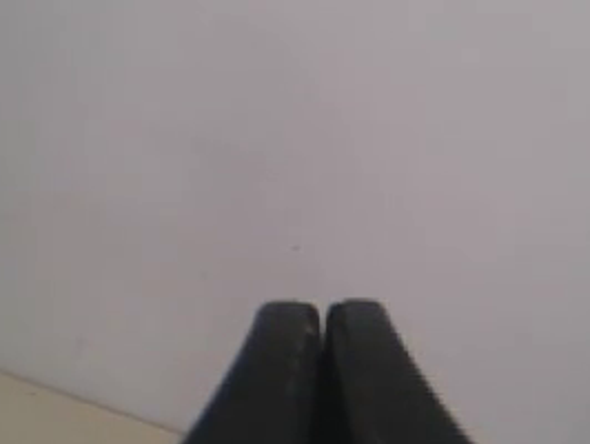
Q1. What's the z-distance of pixel x=220, y=109 from the camera?
1: 76 cm
2: 137 cm
A1. 1: 76 cm

Q2. What's the z-distance of pixel x=7, y=3 from the camera?
1: 78 cm
2: 45 cm
A2. 1: 78 cm

Q3. What's the z-distance of pixel x=23, y=340 from the camera?
1: 86 cm
2: 41 cm
A3. 1: 86 cm

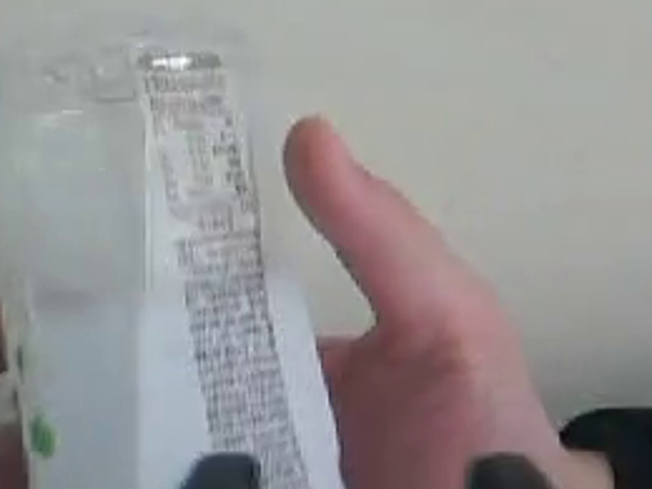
Q4. What's the z-distance of pixel x=512, y=201 from the camera?
1: 76 cm
2: 41 cm
A4. 2: 41 cm

Q5. What's the z-distance of pixel x=525, y=257 from the camera?
1: 182 cm
2: 19 cm
3: 86 cm
4: 40 cm
A5. 4: 40 cm

Q6. What's the z-distance of pixel x=111, y=252 from the camera?
1: 19 cm
2: 9 cm
A6. 1: 19 cm

